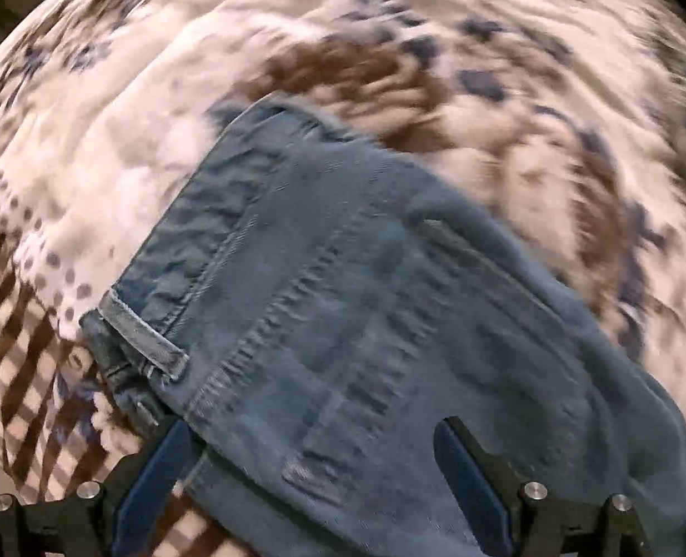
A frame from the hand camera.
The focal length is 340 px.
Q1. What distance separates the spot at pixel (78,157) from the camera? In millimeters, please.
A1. 189mm.

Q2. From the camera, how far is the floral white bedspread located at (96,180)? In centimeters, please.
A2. 18.8cm.

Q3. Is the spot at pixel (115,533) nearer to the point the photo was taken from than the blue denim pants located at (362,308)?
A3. Yes.

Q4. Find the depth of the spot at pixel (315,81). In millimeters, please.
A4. 212mm.

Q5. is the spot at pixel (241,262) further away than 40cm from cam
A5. No.

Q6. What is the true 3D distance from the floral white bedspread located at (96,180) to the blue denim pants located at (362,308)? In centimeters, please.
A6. 20.3cm.

